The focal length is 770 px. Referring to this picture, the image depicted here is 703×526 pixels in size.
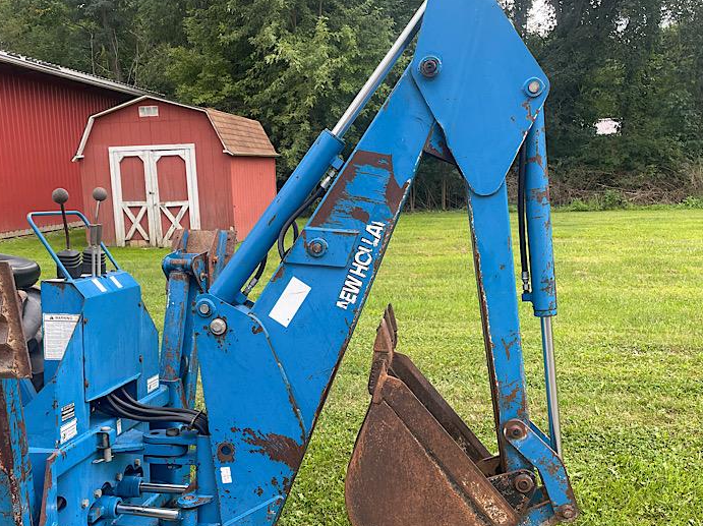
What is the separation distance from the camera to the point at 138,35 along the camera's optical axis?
33208mm

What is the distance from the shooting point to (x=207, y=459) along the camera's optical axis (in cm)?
254

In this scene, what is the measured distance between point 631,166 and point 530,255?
26745 mm

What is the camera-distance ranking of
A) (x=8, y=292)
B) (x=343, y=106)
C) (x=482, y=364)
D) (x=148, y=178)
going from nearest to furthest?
(x=8, y=292) < (x=482, y=364) < (x=148, y=178) < (x=343, y=106)

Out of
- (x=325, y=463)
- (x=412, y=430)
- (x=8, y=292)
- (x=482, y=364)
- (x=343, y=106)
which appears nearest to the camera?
(x=8, y=292)

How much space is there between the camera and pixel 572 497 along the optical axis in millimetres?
2418

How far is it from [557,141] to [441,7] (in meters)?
26.7

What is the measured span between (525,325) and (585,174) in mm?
21342

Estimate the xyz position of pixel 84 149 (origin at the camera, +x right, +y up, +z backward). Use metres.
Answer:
(-5.25, 2.23, -15.12)

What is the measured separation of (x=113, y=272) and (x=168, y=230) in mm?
12363

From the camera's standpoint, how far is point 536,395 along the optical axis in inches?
206

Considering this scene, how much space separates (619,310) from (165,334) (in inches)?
223

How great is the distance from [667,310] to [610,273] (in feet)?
8.58

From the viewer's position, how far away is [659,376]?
216 inches

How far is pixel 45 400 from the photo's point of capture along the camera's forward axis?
2393 millimetres

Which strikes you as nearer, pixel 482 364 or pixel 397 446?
pixel 397 446

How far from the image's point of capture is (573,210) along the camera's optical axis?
25249 millimetres

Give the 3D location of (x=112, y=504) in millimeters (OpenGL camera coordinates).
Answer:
(-835, -842, -2625)

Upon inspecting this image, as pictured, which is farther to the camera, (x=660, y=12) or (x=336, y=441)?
(x=660, y=12)

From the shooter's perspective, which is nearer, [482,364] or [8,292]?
[8,292]

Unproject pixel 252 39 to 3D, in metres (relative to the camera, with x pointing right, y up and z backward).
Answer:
(-2.97, 6.70, -23.40)

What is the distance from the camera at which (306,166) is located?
2.49 metres

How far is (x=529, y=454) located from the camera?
7.92 feet
